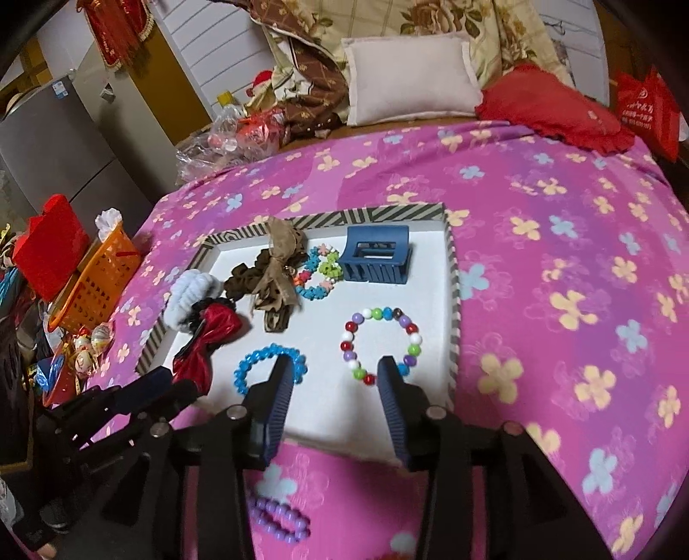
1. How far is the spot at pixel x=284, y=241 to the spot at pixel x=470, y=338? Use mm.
Best guess: 202 millimeters.
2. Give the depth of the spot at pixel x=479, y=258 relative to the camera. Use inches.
That's 8.8 inches.
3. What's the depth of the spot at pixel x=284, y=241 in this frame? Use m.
The camera is 0.271 meters from the spot at pixel x=284, y=241.
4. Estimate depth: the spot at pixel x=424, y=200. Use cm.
Its depth is about 29.9 centimeters.
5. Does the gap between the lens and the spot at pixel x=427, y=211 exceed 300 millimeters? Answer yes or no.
No
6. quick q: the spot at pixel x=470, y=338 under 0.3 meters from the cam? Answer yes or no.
Yes
